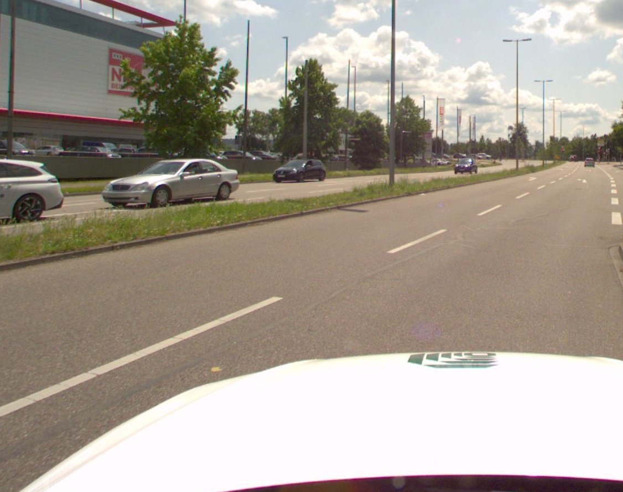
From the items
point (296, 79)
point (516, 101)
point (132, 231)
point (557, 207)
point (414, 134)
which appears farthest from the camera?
point (414, 134)

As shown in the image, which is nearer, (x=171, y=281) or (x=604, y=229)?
(x=171, y=281)

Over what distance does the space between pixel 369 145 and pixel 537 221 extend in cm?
5002

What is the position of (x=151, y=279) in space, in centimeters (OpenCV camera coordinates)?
(-174, 32, 706)

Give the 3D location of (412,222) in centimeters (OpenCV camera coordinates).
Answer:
(230, -48, 1212)

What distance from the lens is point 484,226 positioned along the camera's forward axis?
11.6 meters

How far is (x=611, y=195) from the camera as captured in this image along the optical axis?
20205mm

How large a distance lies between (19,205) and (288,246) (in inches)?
301

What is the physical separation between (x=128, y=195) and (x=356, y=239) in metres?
9.11

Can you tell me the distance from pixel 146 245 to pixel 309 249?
248 centimetres

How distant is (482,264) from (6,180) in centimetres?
1078

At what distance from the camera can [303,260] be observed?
315 inches

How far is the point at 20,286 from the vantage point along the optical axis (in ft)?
22.7

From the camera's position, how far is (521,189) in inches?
887

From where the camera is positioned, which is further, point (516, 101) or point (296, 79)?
point (296, 79)

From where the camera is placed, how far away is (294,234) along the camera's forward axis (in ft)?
34.5

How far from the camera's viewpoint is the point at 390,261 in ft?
26.2

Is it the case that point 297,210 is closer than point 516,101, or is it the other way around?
point 297,210

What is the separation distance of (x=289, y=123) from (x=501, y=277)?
1735 inches

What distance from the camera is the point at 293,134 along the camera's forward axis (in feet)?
164

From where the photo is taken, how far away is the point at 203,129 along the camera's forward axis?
36.7 meters

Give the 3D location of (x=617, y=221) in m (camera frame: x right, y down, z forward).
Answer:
(7.39, -0.43, 11.97)

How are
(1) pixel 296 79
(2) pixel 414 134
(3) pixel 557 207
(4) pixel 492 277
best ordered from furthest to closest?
1. (2) pixel 414 134
2. (1) pixel 296 79
3. (3) pixel 557 207
4. (4) pixel 492 277
